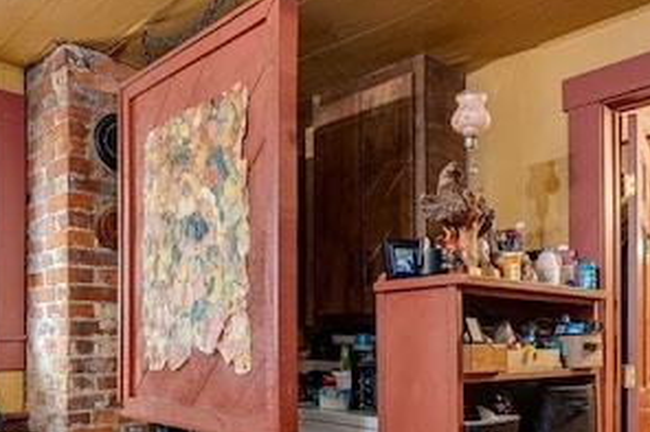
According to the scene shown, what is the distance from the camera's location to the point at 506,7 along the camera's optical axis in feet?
8.39

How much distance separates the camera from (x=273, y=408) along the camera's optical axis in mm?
1643

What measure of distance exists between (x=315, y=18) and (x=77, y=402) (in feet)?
6.16

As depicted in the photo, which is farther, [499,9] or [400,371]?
[499,9]

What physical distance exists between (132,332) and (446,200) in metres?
1.28

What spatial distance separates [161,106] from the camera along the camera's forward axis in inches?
92.3

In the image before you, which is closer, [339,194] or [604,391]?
[604,391]

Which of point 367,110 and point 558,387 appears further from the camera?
point 367,110

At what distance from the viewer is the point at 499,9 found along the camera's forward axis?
101 inches

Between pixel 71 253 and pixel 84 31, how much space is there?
93cm

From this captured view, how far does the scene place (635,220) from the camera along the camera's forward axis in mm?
2620

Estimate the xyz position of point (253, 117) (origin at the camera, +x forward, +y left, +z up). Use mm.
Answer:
(1880, 207, 272)

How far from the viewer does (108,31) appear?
2.77 metres

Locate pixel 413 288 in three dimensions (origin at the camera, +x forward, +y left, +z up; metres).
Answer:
(1.90, -0.27, -0.23)

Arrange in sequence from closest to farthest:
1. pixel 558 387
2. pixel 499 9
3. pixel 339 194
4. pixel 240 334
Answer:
pixel 240 334 < pixel 558 387 < pixel 499 9 < pixel 339 194

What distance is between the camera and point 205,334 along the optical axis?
1970 mm

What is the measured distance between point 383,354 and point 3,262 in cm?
190

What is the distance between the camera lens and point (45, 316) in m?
2.77

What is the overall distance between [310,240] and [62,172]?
3.91 feet

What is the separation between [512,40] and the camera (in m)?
2.82

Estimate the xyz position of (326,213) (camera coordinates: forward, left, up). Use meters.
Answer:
(3.11, 0.00, -0.01)

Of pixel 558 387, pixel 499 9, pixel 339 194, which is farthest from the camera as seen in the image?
pixel 339 194

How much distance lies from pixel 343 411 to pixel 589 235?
122 centimetres
